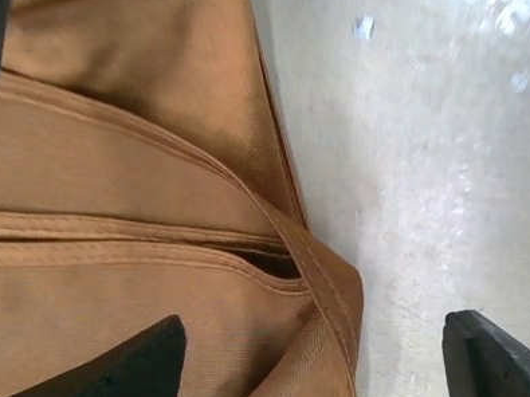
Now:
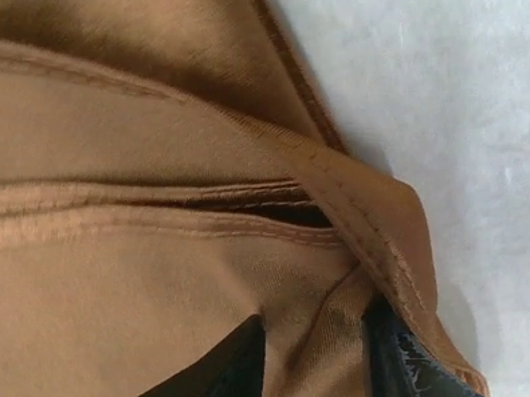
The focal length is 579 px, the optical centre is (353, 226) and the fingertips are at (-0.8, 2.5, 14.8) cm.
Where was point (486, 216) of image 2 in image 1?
[372, 344]
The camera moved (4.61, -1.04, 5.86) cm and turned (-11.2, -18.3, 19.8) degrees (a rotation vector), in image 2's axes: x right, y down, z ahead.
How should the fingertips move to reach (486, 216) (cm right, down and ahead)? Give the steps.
Same point in image 1: (372, 344)
Lens distortion: small
With the camera's turn undone = (372, 344) rotated by (11.2, 18.3, -19.8) degrees = (583, 188)
Shift in x = 583 - 486 = 97 px
Pixels from centre = 583 - 353 = 230 px
Depth = (focal length * move right - pixels from centre * move ahead) / shift = (579 * 4.61 - 230 * 5.86) / 97 = (2669.19 - 1347.8) / 97 = 1321.39 / 97 = 13.6 cm
Right of the camera = (x - centre x) * depth / focal length = (486 - 353) * 13.6 / 579 = 3.1 cm
Down from the camera = (y - centre y) * depth / focal length = (216 - 226) * 13.6 / 579 = -0.2 cm
From the fingertips = (right, down, depth) - fingertips = (3.1, -0.2, 13.6) - (-0.8, 2.5, 14.8) = (3.9, -2.7, -1.2) cm
Between the fingers? no
